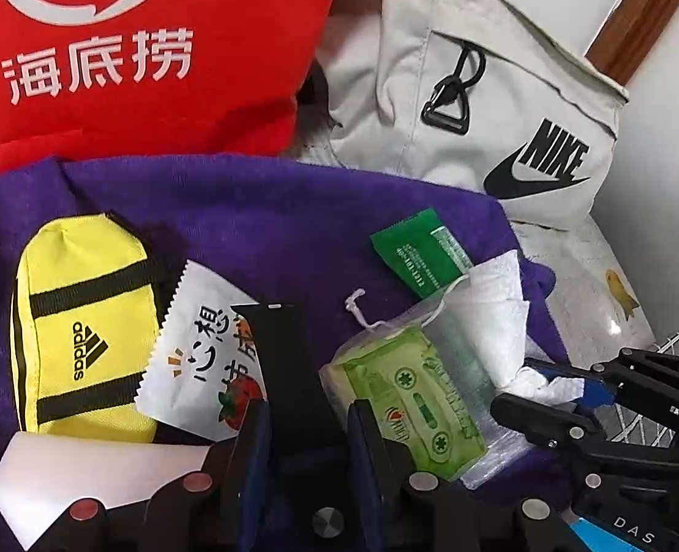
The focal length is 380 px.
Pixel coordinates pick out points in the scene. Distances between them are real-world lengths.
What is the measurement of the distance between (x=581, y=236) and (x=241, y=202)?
0.38 meters

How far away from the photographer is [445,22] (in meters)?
0.19

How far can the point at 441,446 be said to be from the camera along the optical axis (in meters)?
0.14

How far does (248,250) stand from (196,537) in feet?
0.52

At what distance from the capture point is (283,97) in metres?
0.19

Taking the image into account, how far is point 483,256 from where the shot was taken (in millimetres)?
242

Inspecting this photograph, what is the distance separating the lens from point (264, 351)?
0.426 feet

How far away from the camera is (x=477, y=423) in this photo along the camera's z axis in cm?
18.1

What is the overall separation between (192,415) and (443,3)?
262 millimetres

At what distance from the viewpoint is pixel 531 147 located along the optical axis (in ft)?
0.79

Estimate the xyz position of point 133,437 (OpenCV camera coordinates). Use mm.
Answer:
(-71, 55, 108)

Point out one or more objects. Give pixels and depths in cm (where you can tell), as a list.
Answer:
- purple towel (253, 220): 20.7 cm
- yellow pouch (82, 331): 12.7 cm
- white sponge block (88, 478): 7.8 cm
- red paper bag (119, 12)
- white snack packet (204, 374): 13.1 cm

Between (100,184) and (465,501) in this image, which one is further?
(100,184)

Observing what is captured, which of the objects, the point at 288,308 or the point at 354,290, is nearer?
the point at 288,308

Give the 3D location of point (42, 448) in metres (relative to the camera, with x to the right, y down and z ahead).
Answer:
(-0.090, 0.051, 0.079)

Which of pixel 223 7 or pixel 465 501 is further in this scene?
pixel 223 7

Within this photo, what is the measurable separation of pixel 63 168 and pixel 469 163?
0.815 feet

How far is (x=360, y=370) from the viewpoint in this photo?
0.501ft
